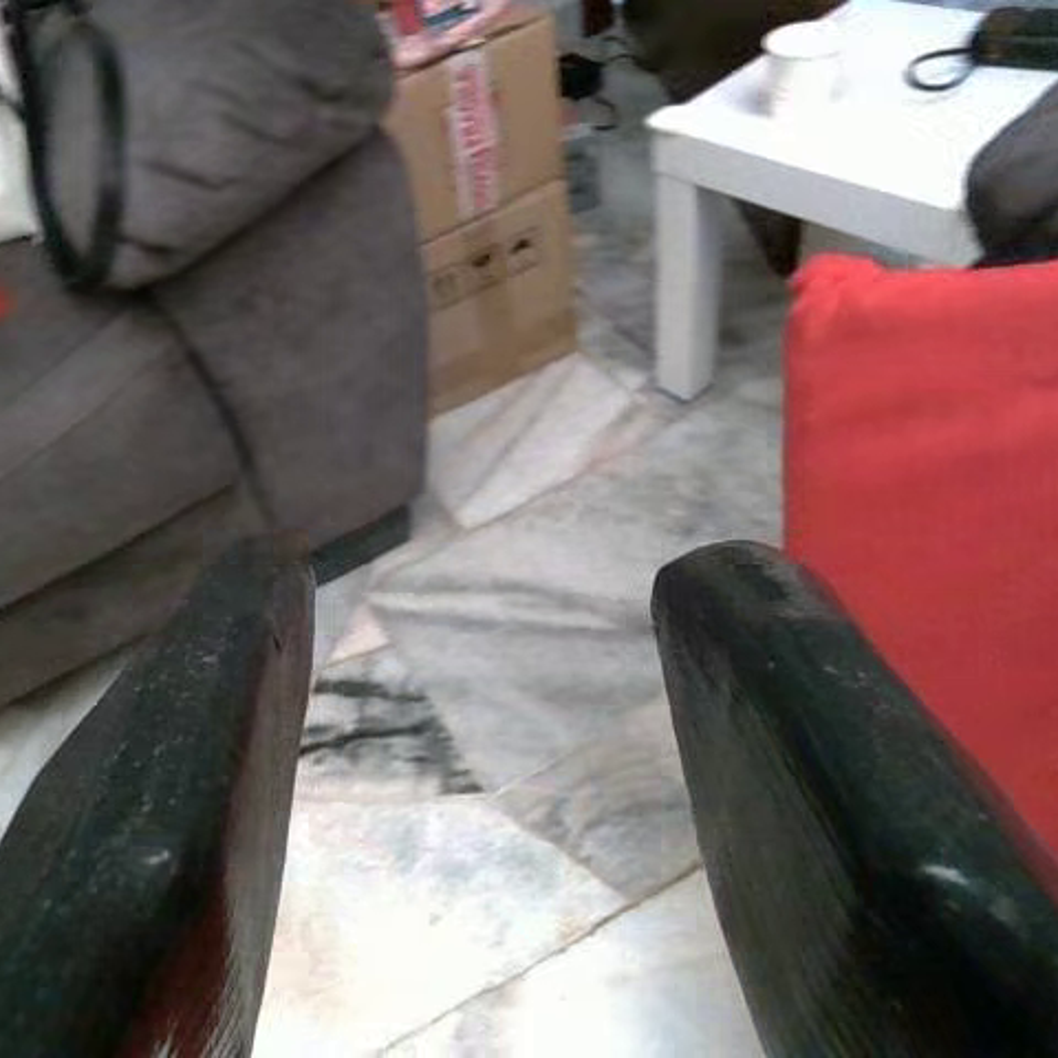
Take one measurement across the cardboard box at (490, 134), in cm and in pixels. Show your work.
True span ≈ 16.5 cm
Edges: (454, 55), (519, 197)
Span in the image = √((519 - 454)² + (197 - 55)²) = 156 px
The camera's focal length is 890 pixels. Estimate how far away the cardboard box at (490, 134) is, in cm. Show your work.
Depth = focal length · true span / span in the image = 890 · 16.5 / 156 = 94.1 cm
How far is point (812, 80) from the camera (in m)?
0.770
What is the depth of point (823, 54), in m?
0.756
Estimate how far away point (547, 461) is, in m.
1.034
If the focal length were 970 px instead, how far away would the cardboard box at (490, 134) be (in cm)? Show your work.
Depth = focal length · true span / span in the image = 970 · 16.5 / 156 = 102.6 cm
